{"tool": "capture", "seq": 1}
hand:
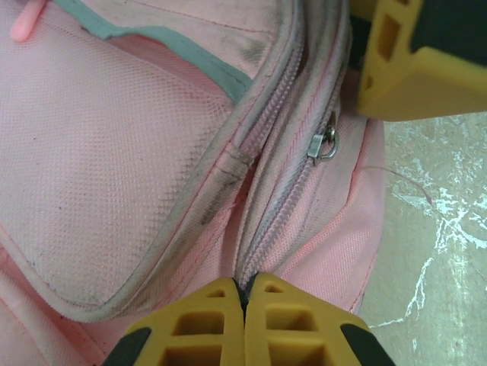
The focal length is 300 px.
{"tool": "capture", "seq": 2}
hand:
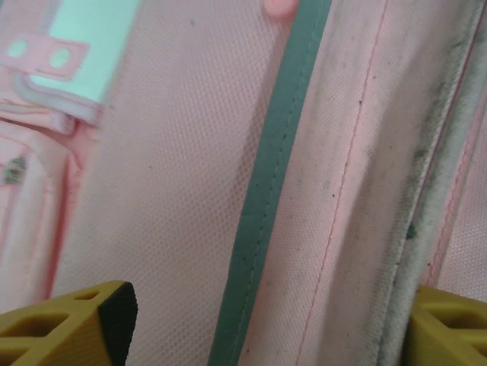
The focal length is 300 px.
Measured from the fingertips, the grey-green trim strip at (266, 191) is 0.03 meters away.
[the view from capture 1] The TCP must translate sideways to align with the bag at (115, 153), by 0.05 meters to the left.
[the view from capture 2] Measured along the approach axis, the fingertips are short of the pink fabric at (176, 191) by 0.03 meters.
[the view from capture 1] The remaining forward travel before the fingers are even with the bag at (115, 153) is 0.05 meters.
